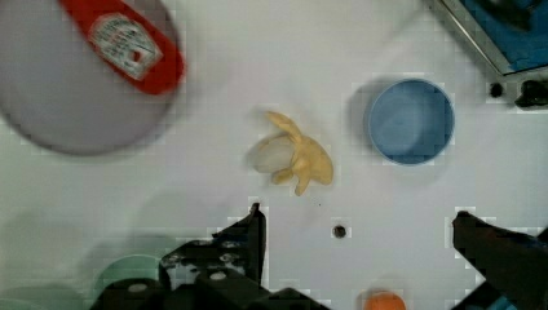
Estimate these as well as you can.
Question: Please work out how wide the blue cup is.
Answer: 11.0 centimeters.

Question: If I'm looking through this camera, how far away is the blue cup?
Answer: 52.5 centimeters.

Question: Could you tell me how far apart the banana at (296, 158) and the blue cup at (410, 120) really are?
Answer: 15.7 centimeters.

